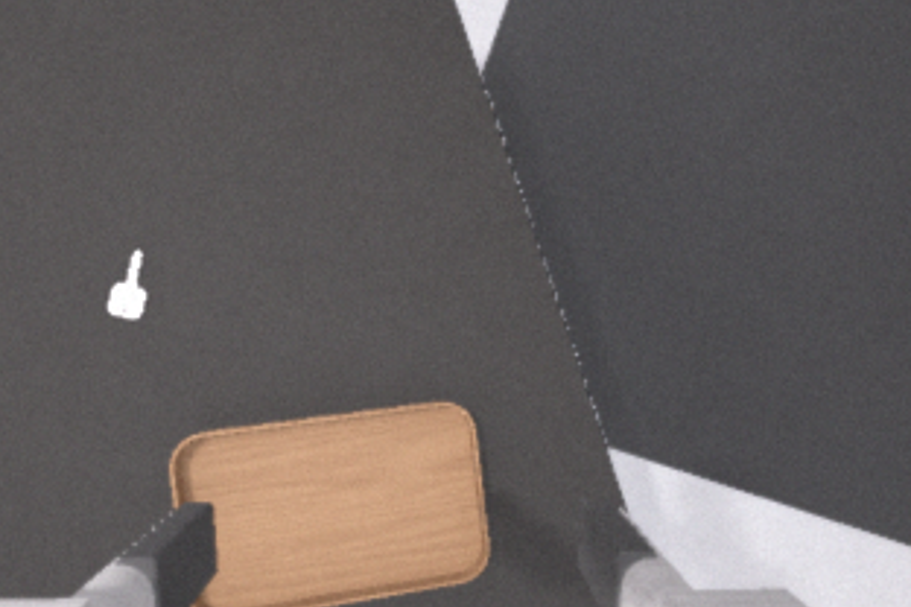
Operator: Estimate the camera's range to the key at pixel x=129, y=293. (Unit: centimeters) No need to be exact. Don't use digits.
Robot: Forty-two centimetres.
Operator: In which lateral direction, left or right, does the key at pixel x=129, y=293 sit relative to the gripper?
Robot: Left.
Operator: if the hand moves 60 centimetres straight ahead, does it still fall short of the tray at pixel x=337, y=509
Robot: Nope.
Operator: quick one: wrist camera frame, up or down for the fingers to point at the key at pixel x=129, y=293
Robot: Up.
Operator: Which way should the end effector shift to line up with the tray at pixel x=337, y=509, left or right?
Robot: Left.
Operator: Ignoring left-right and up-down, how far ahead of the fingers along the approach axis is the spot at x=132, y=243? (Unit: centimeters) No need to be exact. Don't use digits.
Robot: Thirty centimetres.
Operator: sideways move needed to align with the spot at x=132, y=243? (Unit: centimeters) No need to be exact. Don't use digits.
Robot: Left twenty-three centimetres.
